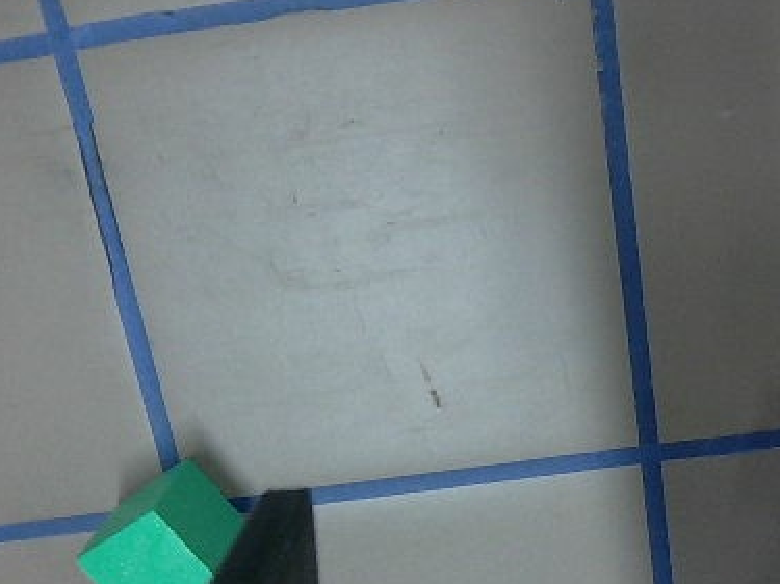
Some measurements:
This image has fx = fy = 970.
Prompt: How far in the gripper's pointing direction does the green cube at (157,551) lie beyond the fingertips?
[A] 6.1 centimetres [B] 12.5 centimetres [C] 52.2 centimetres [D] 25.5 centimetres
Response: [D]

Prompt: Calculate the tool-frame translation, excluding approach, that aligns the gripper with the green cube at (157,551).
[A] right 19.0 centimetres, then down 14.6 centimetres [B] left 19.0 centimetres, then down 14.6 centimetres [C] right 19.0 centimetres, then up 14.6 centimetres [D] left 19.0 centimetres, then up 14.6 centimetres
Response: [B]

